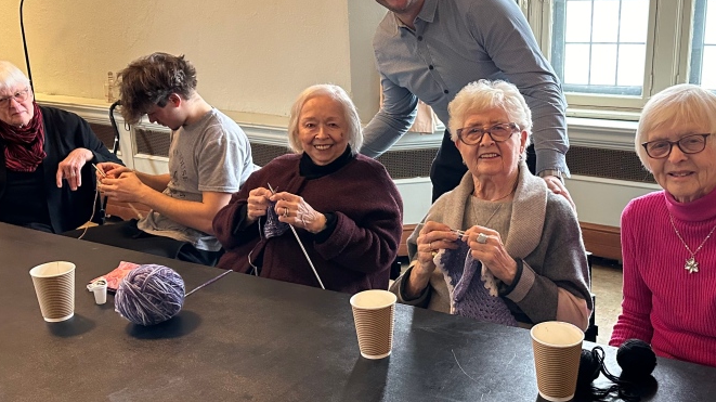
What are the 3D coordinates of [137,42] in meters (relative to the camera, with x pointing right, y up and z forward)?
(-1.44, 1.04, 4.66)

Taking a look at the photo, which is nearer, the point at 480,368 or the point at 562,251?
the point at 480,368

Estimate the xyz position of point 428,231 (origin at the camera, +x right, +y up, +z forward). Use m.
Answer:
(0.17, -0.07, 1.62)

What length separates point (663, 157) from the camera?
4.63 feet

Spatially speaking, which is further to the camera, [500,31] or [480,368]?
[500,31]

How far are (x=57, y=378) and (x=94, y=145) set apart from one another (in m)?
1.85

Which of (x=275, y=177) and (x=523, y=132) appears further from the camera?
(x=275, y=177)

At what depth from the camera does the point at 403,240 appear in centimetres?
403

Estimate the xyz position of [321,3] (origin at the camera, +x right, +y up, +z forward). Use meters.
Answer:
(-0.20, 1.09, 3.80)

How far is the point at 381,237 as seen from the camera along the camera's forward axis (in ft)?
6.52

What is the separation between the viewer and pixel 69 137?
9.63 ft

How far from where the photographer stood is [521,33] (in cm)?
207

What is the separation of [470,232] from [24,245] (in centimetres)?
137

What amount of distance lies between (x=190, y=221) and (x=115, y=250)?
0.42 meters

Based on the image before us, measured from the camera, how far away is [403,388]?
1.22 metres

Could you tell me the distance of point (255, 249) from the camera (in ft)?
6.94

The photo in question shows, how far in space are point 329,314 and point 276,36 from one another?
278cm

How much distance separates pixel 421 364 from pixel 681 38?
3110mm

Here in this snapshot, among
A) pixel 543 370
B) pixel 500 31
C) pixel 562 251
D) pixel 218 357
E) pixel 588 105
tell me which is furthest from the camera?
pixel 588 105

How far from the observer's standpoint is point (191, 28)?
14.3 ft

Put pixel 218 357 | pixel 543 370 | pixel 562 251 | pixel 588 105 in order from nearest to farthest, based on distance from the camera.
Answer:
pixel 543 370 → pixel 218 357 → pixel 562 251 → pixel 588 105

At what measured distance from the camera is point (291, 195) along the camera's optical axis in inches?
72.6

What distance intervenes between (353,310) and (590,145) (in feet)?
9.07
